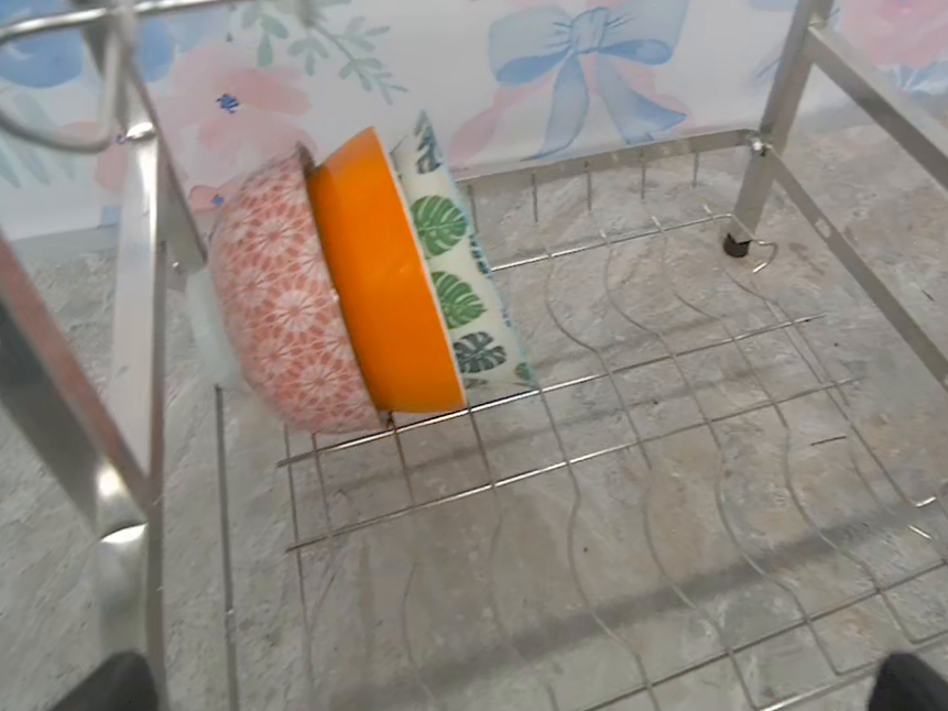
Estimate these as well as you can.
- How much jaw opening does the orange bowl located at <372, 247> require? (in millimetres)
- roughly 32 mm
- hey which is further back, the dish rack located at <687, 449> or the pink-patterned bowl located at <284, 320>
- I'd go with the dish rack.
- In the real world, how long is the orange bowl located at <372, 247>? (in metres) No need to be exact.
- 0.10 m, roughly.
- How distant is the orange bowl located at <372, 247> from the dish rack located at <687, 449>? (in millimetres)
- That's roughly 204 mm.
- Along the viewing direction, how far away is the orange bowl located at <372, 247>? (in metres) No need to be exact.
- Roughly 0.27 m.
